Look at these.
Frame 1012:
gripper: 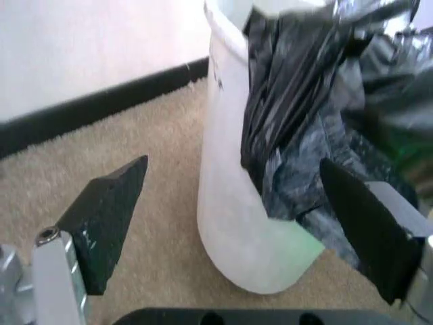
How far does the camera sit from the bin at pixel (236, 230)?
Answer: 11 inches.
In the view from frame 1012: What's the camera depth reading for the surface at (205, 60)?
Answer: 27 inches.
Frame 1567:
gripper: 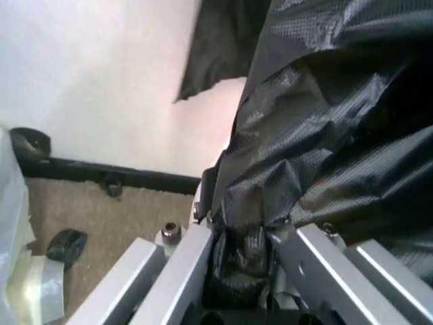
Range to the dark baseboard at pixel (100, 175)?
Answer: 20 inches.
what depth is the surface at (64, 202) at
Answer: 19 inches.
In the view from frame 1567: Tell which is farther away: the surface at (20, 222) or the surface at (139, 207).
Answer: The surface at (139, 207).
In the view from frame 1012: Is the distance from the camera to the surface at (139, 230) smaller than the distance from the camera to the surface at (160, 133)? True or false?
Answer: True.
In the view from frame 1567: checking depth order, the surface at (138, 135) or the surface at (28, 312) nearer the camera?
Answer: The surface at (28, 312).
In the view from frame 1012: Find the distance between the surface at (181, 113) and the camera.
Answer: 23 inches.
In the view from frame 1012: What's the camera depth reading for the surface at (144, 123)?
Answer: 21 inches.
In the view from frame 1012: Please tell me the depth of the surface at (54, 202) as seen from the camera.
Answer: 14 inches.
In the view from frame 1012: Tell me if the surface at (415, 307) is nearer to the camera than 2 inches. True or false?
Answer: False.
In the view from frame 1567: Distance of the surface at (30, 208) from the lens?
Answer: 18 inches.
